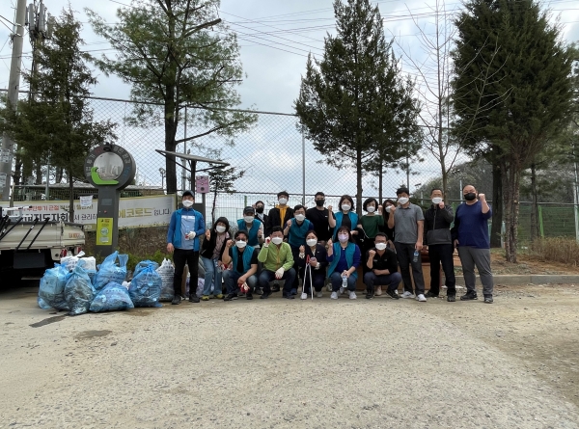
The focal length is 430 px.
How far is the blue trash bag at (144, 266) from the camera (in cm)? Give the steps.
Opposite edges: (133, 273), (158, 265)
Actual size ≈ 40.6 cm
Size in the image = sqrt((158 - 133)^2 + (273 - 265)^2) = 26 px
Depth = focal length * actual size / size in the image = 430 * 40.6 / 26 = 671.5 cm
